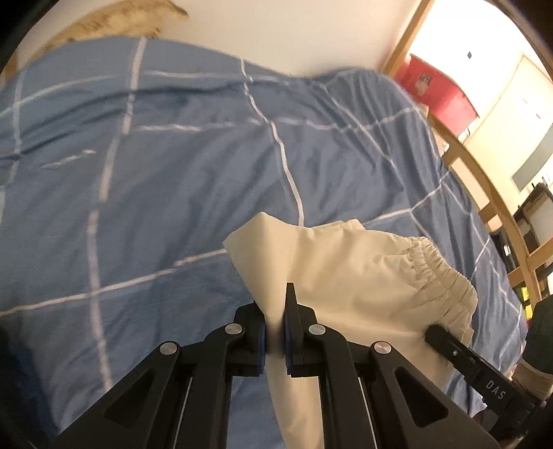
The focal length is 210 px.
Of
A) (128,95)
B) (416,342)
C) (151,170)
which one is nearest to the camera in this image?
(416,342)

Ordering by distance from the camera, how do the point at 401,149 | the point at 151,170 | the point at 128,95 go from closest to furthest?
the point at 151,170, the point at 128,95, the point at 401,149

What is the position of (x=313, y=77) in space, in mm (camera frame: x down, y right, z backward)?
(-660, 164, -709)

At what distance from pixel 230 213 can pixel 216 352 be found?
0.241 meters

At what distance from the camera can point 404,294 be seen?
0.146 metres

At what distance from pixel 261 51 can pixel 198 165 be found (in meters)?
0.715

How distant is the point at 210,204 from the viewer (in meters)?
0.277

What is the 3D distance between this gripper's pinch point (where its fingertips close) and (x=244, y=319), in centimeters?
4.8

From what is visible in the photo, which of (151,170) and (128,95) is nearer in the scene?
(151,170)

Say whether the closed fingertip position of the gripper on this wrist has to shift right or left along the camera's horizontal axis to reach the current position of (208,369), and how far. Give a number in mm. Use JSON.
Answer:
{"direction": "left", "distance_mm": 20}

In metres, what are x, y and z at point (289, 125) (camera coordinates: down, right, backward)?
(-0.248, 0.034, -0.438)

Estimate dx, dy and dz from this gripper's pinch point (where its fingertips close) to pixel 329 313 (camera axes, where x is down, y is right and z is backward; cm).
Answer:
(2.0, 3.8, -0.8)

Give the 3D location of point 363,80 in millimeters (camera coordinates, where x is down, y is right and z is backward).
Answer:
(-607, 350, -623)

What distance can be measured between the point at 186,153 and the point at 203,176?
0.216 feet

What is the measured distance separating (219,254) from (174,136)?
24.3cm

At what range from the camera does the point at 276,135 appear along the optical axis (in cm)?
39.8

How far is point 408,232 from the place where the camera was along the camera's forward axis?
0.389m

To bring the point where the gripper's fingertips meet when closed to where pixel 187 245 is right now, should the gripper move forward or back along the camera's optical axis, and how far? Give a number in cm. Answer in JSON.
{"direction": "forward", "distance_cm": 11.9}

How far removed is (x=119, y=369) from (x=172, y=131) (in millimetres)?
391

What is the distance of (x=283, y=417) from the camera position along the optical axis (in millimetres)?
96

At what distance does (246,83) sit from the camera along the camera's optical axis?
511 mm

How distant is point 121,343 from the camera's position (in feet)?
0.584

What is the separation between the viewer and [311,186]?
366mm

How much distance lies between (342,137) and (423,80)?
800mm

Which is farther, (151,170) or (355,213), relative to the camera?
(355,213)

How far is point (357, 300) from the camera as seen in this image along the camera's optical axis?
5.56 inches
